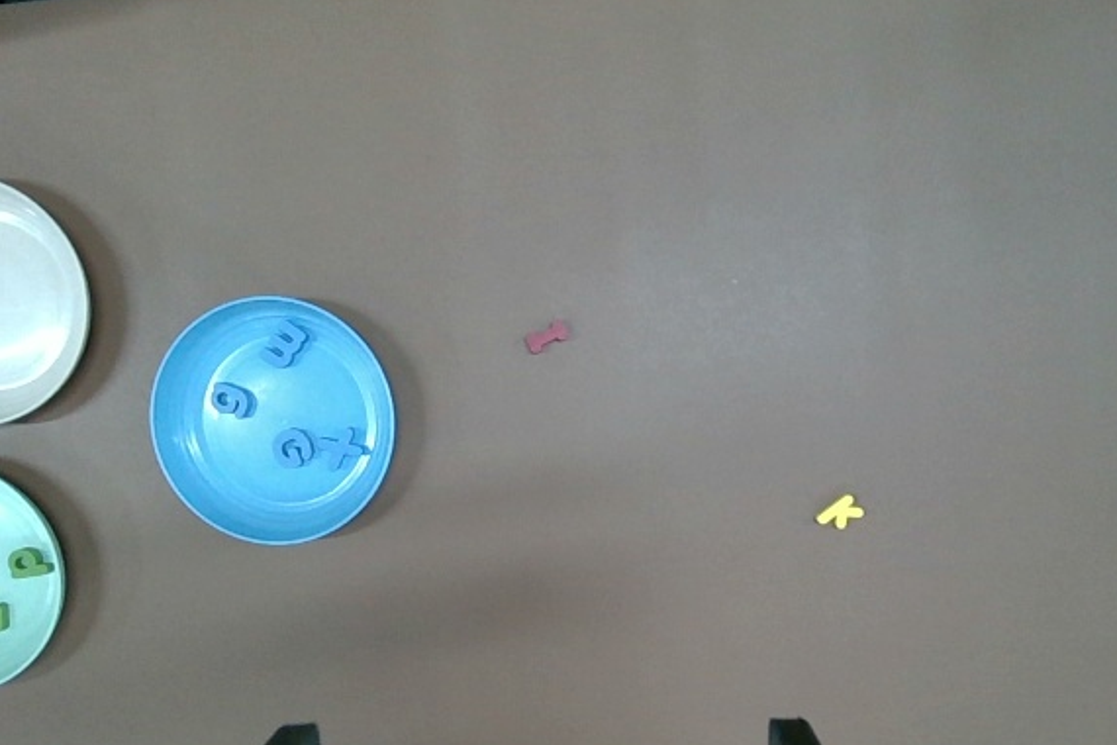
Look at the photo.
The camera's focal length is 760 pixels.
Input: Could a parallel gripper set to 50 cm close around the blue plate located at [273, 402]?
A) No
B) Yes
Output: B
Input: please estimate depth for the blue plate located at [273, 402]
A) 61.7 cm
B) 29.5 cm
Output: A
